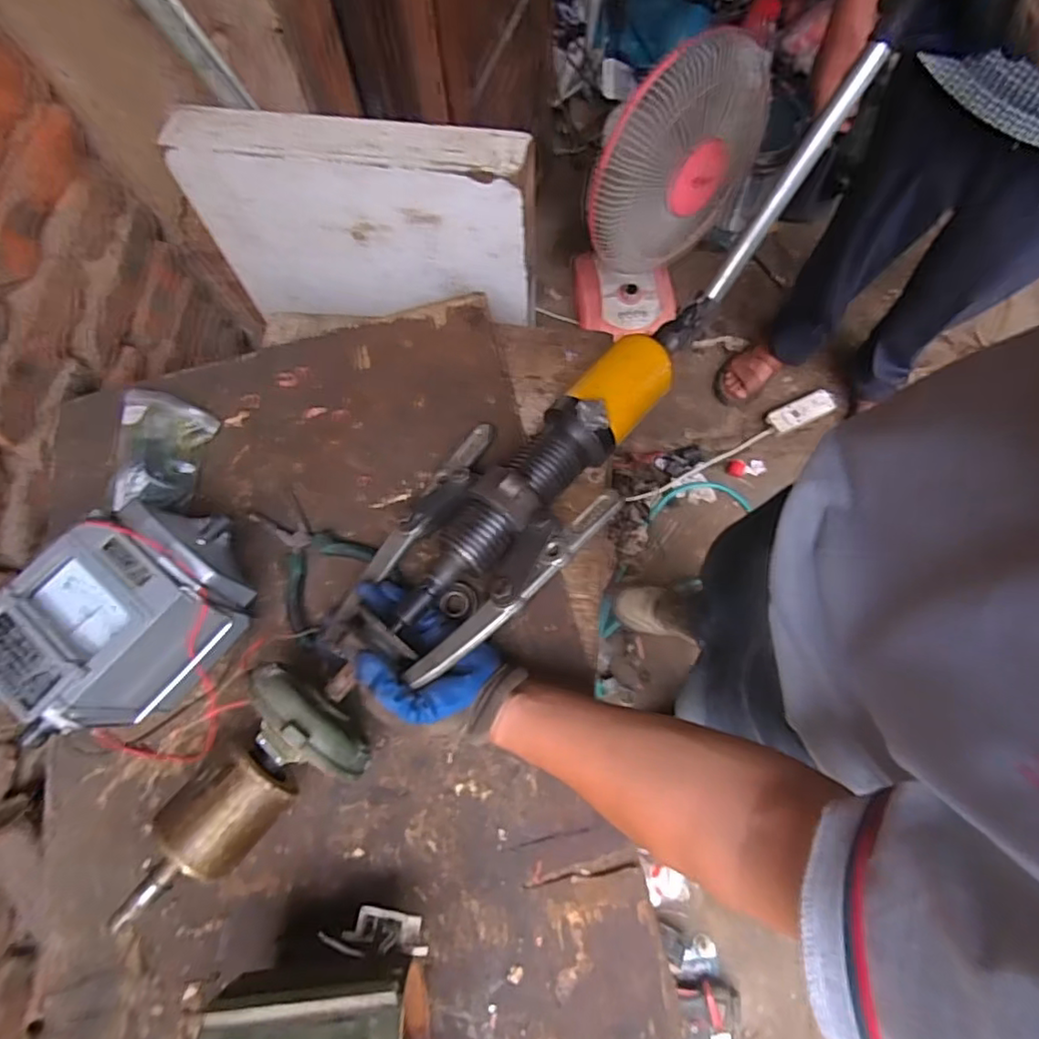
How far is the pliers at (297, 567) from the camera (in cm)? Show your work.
Edges: (293, 496), (311, 640)
True span across the view ≈ 13.6 cm
Apparent span = √((311 - 293)² + (640 - 496)²) = 145 px
Focal length ≈ 610 px
Depth = focal length · true span / apparent span = 610 · 13.6 / 145 = 57.2 cm
